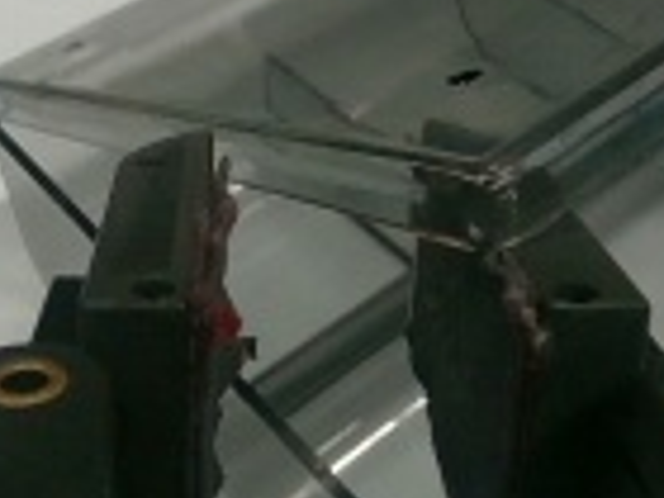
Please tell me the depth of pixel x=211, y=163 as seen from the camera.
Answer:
Pixel x=211, y=163 sits about 0.096 metres away.
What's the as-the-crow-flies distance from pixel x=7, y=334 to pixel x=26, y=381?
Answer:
I'd say 0.133 metres.
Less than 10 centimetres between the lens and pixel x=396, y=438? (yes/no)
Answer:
no
